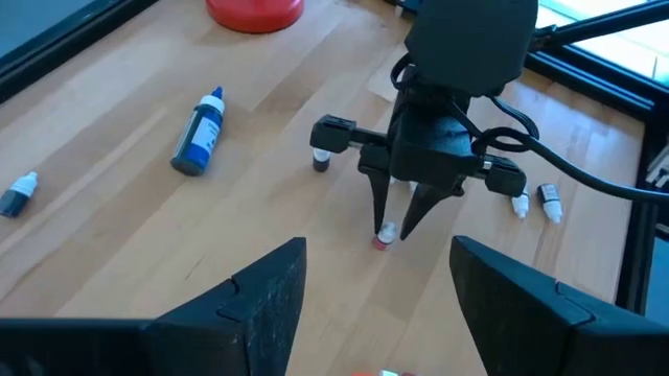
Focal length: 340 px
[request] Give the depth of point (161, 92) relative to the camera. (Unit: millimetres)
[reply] 428 millimetres
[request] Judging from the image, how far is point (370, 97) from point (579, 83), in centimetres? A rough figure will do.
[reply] 32 centimetres
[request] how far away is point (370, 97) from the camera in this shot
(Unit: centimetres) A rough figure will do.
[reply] 46 centimetres
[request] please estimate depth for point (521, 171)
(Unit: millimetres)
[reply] 276 millimetres
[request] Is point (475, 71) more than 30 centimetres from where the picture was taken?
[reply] No
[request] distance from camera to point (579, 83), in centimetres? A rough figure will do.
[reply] 50 centimetres
